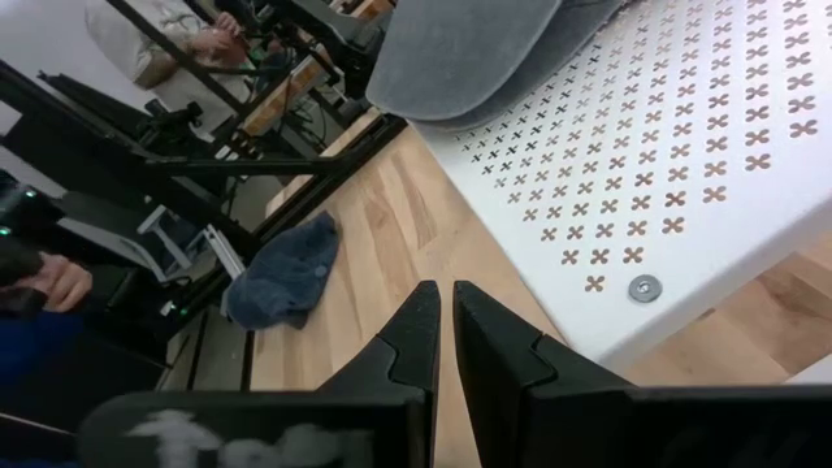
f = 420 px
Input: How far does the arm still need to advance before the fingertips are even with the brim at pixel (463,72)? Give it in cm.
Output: 15.7
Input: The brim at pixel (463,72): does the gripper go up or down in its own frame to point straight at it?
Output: up
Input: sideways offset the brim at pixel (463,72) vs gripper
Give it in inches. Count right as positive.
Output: 0.7
